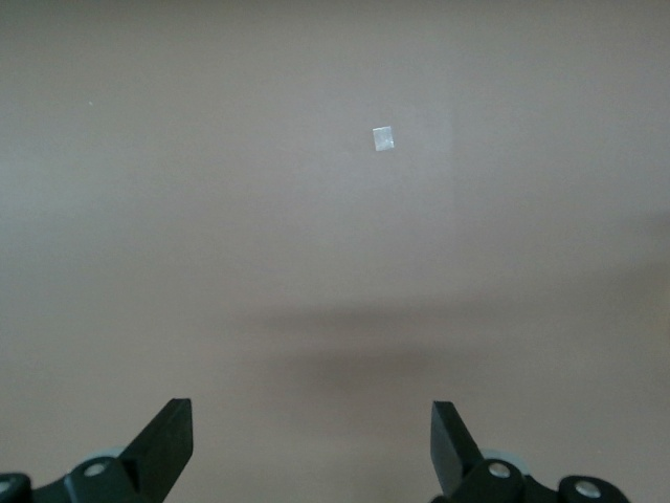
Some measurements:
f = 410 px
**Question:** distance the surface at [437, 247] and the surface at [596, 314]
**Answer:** ~230 millimetres

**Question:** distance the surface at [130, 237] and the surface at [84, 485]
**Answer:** ~560 millimetres

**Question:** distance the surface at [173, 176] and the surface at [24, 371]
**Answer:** ~394 millimetres

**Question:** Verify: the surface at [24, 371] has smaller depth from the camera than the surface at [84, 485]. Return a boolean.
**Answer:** false

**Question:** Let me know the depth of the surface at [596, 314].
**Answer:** I'd say 539 millimetres.

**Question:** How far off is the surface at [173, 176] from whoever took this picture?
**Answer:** About 579 millimetres.

